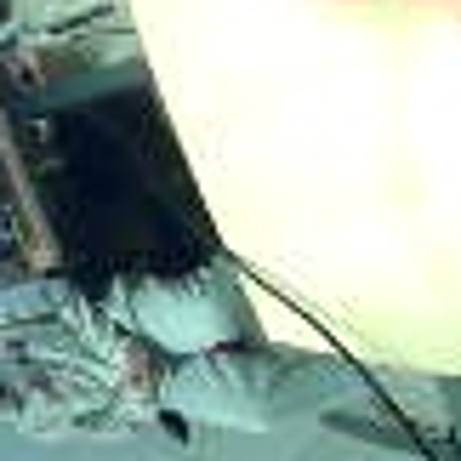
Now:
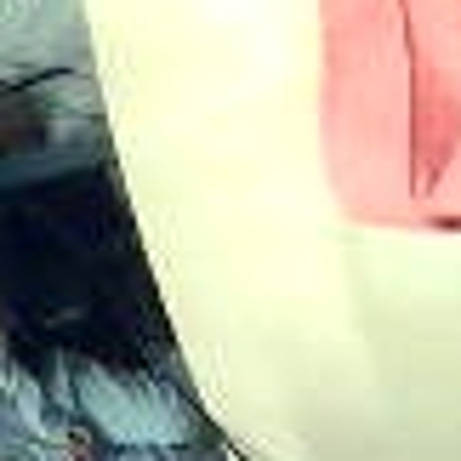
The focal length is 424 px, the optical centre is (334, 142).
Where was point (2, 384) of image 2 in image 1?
[66, 314]
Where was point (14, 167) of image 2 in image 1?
[61, 91]
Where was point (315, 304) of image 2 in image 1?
[283, 21]
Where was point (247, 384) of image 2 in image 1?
[242, 164]
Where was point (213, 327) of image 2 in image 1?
[207, 108]
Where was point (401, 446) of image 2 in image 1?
[388, 180]
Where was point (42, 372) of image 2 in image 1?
[100, 293]
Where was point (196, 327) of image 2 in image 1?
[195, 118]
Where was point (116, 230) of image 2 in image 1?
[173, 164]
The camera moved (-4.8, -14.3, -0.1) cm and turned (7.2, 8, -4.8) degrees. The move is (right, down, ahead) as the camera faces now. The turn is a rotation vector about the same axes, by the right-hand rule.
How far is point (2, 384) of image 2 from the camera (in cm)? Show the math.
In image 1: (66, 314)
Lens distortion: too large to triangulate
Depth ≈ 85.9 cm
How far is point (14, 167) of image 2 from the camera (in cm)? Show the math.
In image 1: (61, 91)
Lens distortion: too large to triangulate
Depth ≈ 87.1 cm
